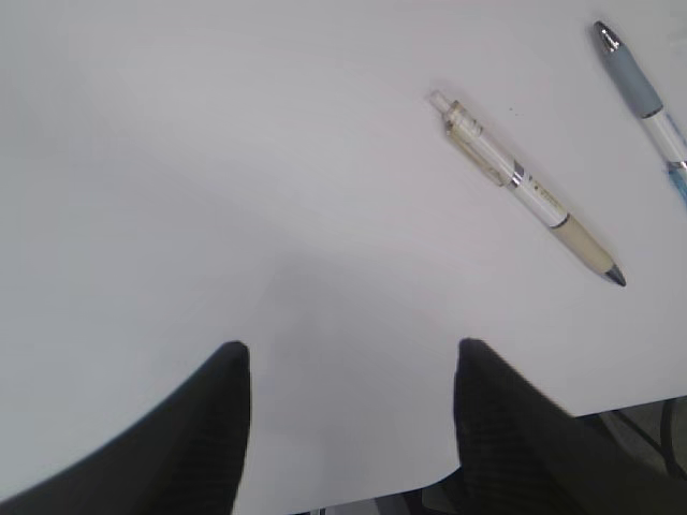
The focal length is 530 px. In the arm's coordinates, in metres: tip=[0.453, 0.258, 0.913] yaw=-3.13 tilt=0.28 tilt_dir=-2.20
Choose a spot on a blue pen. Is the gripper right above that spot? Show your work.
Blue pen: pixel (640, 96)
Spot straight below the gripper: (300, 258)
Offset right in the picture ≈ 0.177 m
Offset up in the picture ≈ 0.084 m
Picture right, in the arm's axes = (cos(yaw), sin(yaw)) = (cos(-3.13), sin(-3.13)) = (-1.000, -0.012)
Picture up, in the arm's axes = (-sin(yaw), cos(yaw)) = (0.012, -1.000)
Move = offset right × picture right + offset up × picture up = 0.177 × (-1.000, -0.012) + 0.084 × (0.012, -1.000) = (-0.176, -0.086) m
New position = tip + move = (0.453, 0.258) + (-0.176, -0.086) = (0.277, 0.172) m
Length of the move = √((-0.176)² + (-0.086)²) = 0.196 m
Lined up (within 0.02 m)? 0.196 ≥ 0.02, so no
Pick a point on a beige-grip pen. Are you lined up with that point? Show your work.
Beige-grip pen: pixel (495, 161)
Spot straight below the gripper: (300, 258)
Offset right in the picture ≈ 0.099 m
Offset up in the picture ≈ 0.050 m
Picture right, in the arm's axes = (cos(yaw), sin(yaw)) = (cos(-3.13), sin(-3.13)) = (-1.000, -0.012)
Picture up, in the arm's axes = (-sin(yaw), cos(yaw)) = (0.012, -1.000)
Move = offset right × picture right + offset up × picture up = 0.099 × (-1.000, -0.012) + 0.050 × (0.012, -1.000) = (-0.098, -0.051) m
New position = tip + move = (0.453, 0.258) + (-0.098, -0.051) = (0.355, 0.207) m
Length of the move = √((-0.098)² + (-0.051)²) = 0.110 m
Lined up (within 0.02 m)? 0.110 ≥ 0.02, so no
